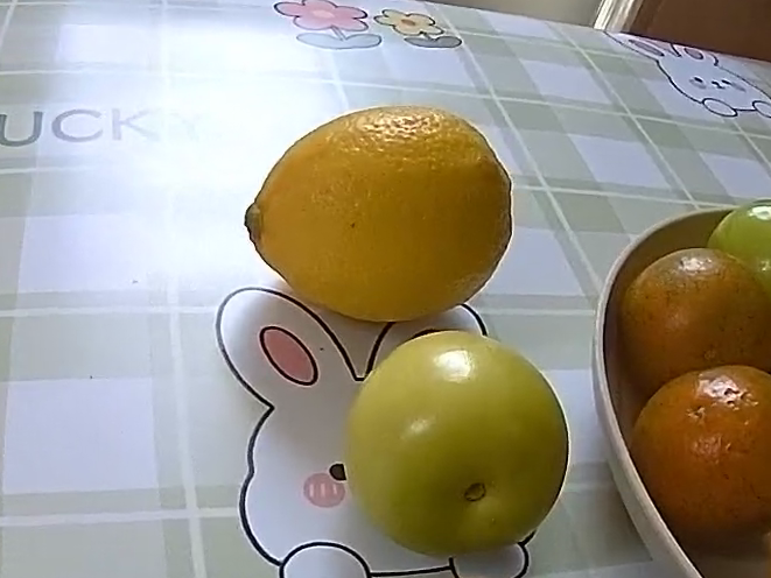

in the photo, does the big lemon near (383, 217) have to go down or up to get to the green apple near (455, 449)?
down
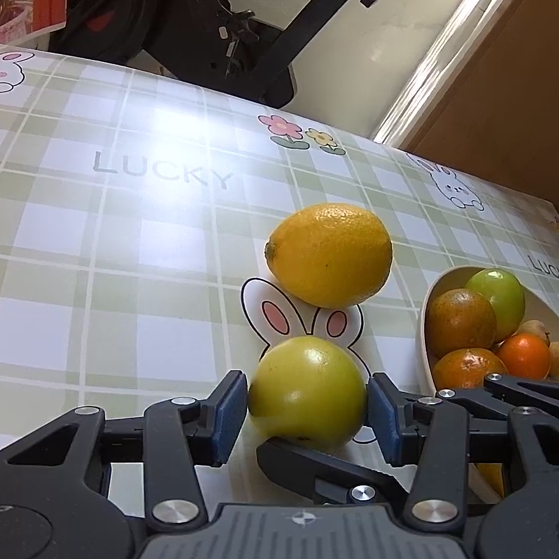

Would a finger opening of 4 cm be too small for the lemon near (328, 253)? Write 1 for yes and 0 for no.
1
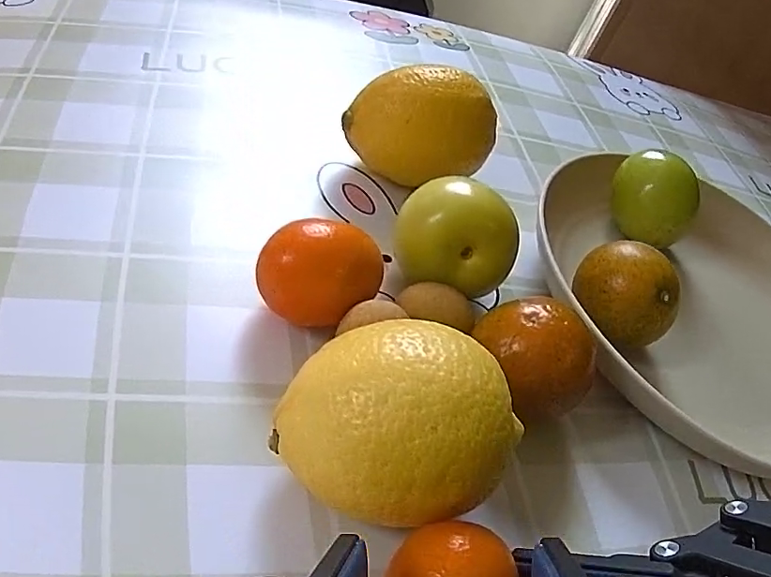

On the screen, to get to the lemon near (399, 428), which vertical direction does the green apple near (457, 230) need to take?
down
